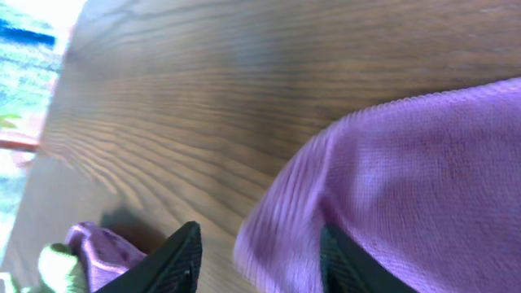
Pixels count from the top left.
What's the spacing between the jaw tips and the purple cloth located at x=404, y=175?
Roughly 76 millimetres

